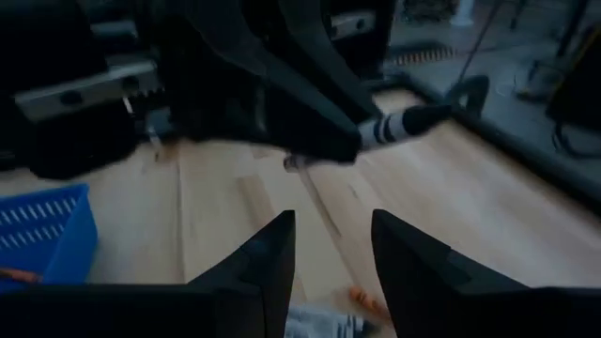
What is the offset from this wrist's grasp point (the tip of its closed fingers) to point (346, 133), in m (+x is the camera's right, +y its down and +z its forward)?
(0.002, -0.030, -0.015)

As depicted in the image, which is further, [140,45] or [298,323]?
[298,323]

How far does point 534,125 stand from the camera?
6.298ft

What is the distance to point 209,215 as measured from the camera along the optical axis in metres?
0.320

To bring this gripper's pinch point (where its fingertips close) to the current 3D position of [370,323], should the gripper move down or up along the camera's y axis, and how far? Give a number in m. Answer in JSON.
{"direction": "down", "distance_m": 0.095}

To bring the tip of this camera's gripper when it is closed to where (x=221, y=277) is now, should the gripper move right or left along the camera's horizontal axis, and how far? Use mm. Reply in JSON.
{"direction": "left", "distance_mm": 27}

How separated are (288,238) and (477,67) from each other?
125.97 inches

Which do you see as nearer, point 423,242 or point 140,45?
point 423,242

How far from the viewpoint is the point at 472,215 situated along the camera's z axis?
308 millimetres

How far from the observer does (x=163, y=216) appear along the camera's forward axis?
1.055 ft

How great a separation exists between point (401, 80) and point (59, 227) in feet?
1.691

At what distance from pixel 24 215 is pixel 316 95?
0.318 m

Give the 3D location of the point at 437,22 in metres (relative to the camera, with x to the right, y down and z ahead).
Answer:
(1.671, -1.857, 3.796)

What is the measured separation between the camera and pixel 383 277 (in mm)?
92

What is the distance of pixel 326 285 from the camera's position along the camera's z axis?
25.2 cm

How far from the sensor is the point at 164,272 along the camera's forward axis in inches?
10.55

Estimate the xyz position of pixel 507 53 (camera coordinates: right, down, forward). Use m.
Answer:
(1.989, -1.144, 2.951)

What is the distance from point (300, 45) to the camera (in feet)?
0.378

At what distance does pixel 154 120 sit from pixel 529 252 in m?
0.465

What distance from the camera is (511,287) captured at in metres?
0.055

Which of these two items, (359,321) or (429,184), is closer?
(359,321)

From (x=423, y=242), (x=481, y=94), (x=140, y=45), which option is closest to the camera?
(x=423, y=242)

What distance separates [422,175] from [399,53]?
9.853 feet

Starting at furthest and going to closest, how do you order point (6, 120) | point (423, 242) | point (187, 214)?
point (187, 214) > point (6, 120) > point (423, 242)

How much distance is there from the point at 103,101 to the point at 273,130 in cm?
6.9

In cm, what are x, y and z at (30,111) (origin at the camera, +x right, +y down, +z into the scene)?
(-9.5, -2.0, 10.5)

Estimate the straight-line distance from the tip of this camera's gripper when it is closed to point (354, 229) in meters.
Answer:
0.197
